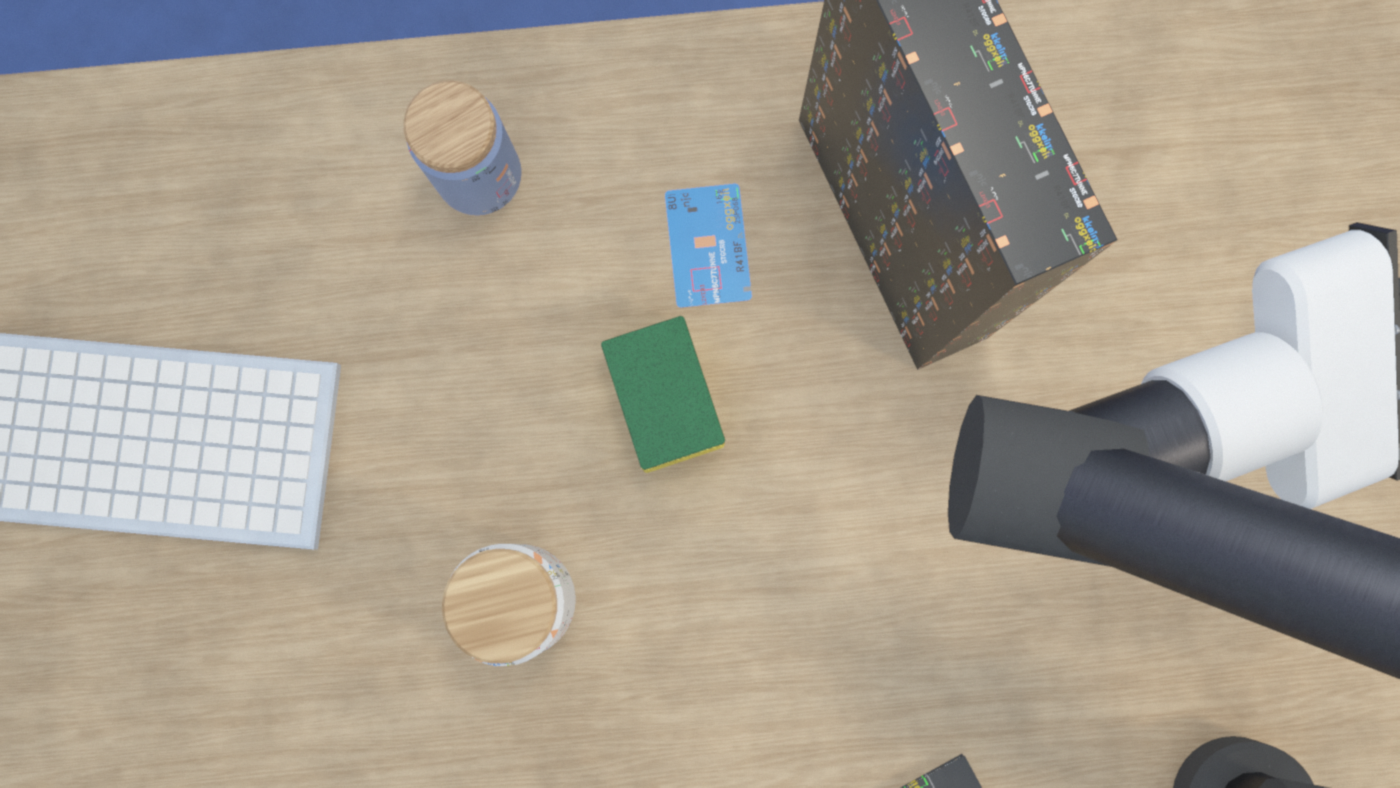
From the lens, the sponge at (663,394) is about eighty-five centimetres away.
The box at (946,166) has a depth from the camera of sixty-three centimetres.
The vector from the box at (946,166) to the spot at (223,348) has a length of fifty-four centimetres.
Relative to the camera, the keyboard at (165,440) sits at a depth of eighty-seven centimetres.
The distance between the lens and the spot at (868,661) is eighty-seven centimetres.
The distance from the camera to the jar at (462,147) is eighty centimetres.
